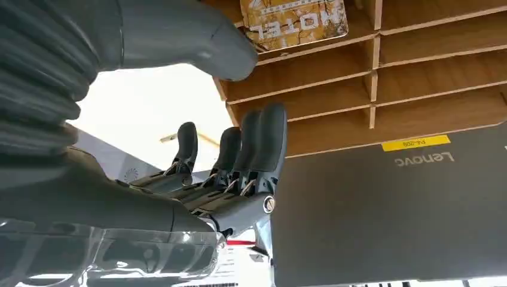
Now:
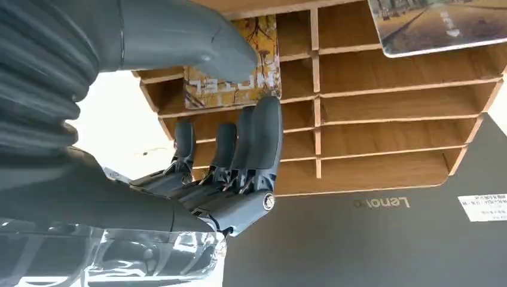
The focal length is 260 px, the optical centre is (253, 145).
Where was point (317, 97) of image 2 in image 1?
[377, 35]
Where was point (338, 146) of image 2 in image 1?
[395, 89]
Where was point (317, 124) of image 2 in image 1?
[374, 67]
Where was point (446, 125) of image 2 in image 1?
out of view
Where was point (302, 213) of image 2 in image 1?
[343, 176]
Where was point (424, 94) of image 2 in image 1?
[487, 23]
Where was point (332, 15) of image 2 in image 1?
out of view
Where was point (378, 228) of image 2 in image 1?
[424, 183]
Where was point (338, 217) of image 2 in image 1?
[380, 176]
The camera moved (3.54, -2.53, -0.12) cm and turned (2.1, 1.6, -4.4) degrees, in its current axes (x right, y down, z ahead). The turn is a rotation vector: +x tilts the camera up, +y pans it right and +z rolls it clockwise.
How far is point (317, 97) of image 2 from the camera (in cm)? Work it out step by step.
Same point in image 1: (377, 35)
Lens distortion: small
With the camera's turn undone = (377, 35) rotated by (-2.1, -1.6, 4.4) degrees = (374, 57)
Shift in x = 374 − 317 = 57 px
Pixels from centre = 374 − 253 = 121 px
Depth = (focal length × move right − pixels from centre × move ahead) ÷ shift = (260 × 3.54 − 121 × (-0.12)) ÷ 57 = (920.4 − (-14.52)) ÷ 57 = 934.92 ÷ 57 = 16.4 cm
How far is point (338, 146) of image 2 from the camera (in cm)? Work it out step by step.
Same point in image 1: (395, 89)
Lens distortion: small
With the camera's turn undone = (395, 89) rotated by (-2.1, -1.6, 4.4) degrees = (388, 110)
Shift in x = 388 − 338 = 50 px
Pixels from centre = 388 − 253 = 135 px
Depth = (focal length × move right − pixels from centre × move ahead) ÷ shift = (260 × 3.54 − 135 × (-0.12)) ÷ 50 = (920.4 − (-16.2)) ÷ 50 = 936.6 ÷ 50 = 18.7 cm
